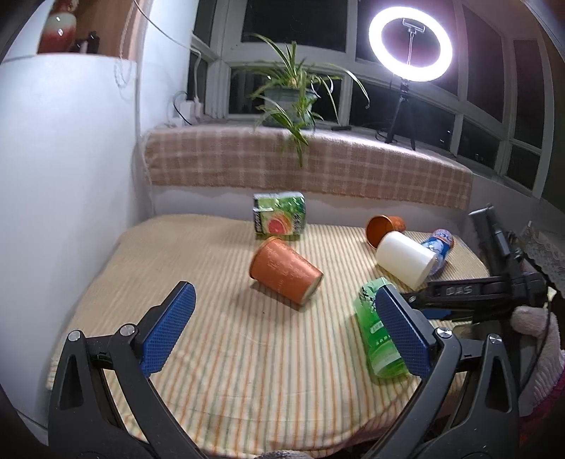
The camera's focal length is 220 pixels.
In the real scene, pixel column 145, row 243 and pixel column 360, row 156 are separated by 19.2 inches, point to point.
By my estimate, pixel column 145, row 243 is 14.2 inches from the camera.
The photo places pixel column 448, row 285 at a depth of 5.3 inches.
The depth of pixel column 444, row 197 is 19.7 inches.
